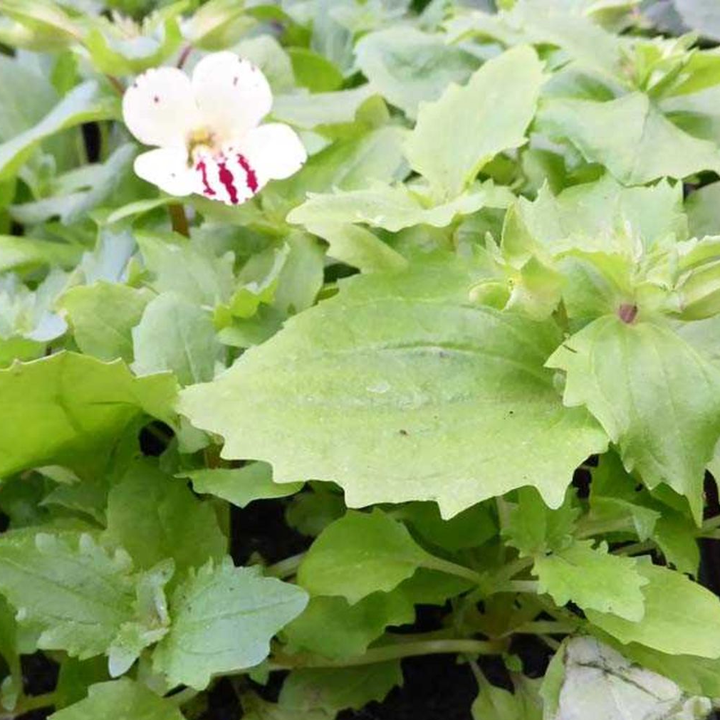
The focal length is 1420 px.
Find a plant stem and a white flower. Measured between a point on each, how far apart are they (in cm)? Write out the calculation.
Plant stem: at (396, 652), depth ≈ 24.7 cm
White flower: at (209, 130), depth ≈ 25.3 cm
Gap across the image ≈ 9.8 cm
Depth gap = 25.3 - 24.7 = 0.6 cm
Total distance = √(gap across the image² + depth gap²) = √(9.8² + 0.6²) = 9.8 cm
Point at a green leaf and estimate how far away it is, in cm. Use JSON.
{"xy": [402, 398], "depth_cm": 21.5}
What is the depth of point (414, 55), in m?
0.28
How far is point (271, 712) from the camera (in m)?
0.25
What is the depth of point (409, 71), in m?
0.28
